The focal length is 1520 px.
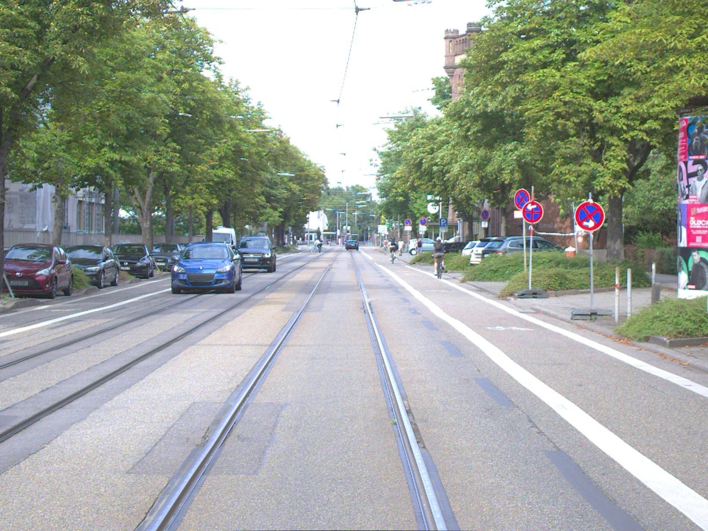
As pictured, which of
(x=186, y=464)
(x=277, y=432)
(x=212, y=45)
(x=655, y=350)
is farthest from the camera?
(x=212, y=45)

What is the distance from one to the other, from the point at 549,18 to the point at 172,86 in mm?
18555

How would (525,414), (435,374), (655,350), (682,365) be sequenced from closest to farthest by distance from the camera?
(525,414), (435,374), (682,365), (655,350)

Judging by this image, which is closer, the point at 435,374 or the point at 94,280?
the point at 435,374

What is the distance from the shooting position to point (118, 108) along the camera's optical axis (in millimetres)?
47338

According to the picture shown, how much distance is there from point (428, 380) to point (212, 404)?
11.2 feet

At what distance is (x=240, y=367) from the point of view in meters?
17.7

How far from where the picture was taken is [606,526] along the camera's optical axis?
8.24m

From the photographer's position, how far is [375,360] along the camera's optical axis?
18.9 m

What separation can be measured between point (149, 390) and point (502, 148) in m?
56.5

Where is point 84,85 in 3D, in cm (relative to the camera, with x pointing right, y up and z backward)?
(-715, 473, -4013)

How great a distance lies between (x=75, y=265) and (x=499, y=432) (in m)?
32.1

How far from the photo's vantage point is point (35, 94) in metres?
37.3

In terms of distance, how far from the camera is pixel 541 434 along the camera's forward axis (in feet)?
39.7

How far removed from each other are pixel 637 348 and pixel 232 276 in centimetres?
2200

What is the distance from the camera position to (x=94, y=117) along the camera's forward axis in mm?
49787

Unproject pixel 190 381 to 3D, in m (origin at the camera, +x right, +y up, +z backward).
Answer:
(-1.73, -1.22, -16.05)

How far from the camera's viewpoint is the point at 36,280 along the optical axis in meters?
41.1

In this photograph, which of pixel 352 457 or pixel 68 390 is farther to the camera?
pixel 68 390

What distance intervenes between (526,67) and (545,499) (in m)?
35.7

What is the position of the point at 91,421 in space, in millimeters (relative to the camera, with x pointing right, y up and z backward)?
(-2156, -1273, -12458)

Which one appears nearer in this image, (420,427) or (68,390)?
(420,427)

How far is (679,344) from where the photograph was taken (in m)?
21.8
